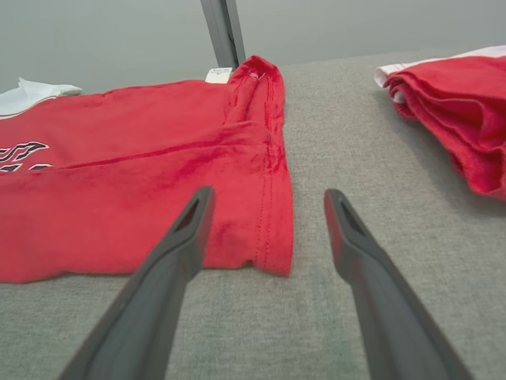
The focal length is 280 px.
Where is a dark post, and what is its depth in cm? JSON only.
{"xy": [219, 19], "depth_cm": 54.5}
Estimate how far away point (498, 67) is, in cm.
20.2
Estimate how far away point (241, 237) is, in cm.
14.2
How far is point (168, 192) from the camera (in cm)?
17.3
